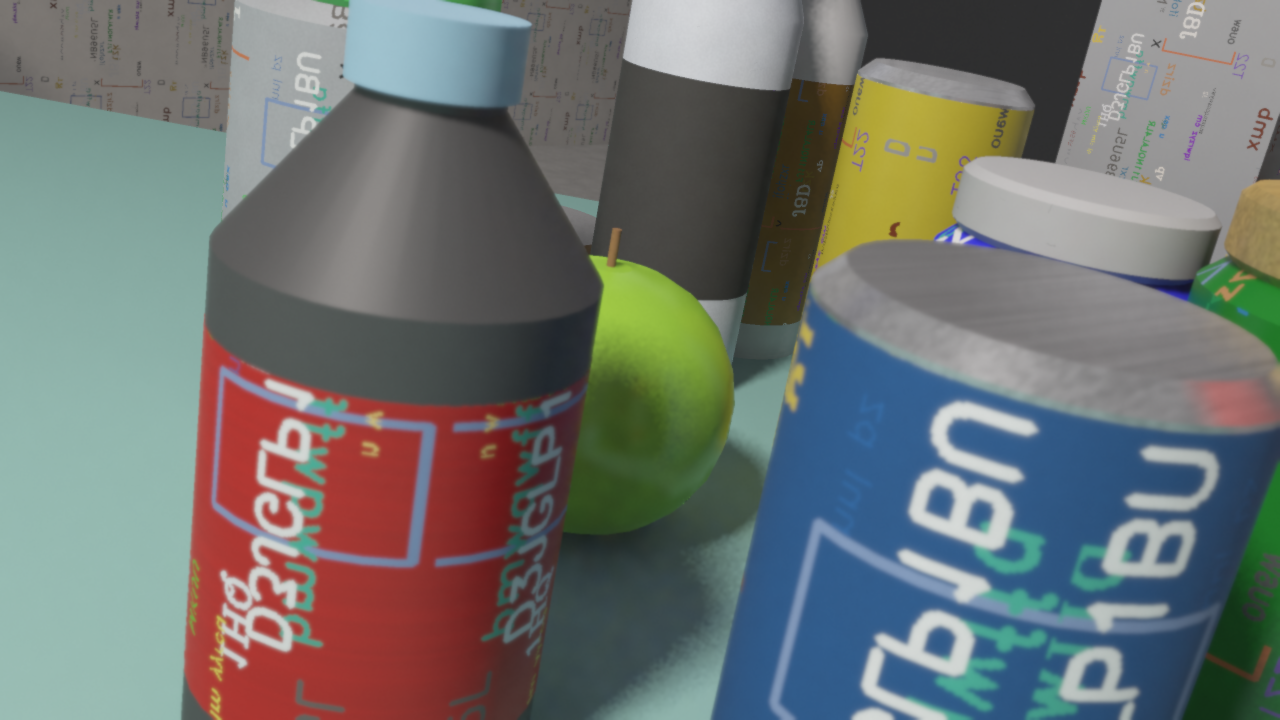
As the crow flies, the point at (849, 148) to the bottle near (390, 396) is 21.6 cm.
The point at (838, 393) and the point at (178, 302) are 35.9 cm apart.
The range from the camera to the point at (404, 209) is 19.5 cm.
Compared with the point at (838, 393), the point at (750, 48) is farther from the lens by 24.8 cm.
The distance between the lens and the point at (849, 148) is 37.2 cm.
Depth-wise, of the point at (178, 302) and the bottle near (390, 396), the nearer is the bottle near (390, 396).
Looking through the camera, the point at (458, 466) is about 20.2 cm away.
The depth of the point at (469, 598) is 21.3 cm.
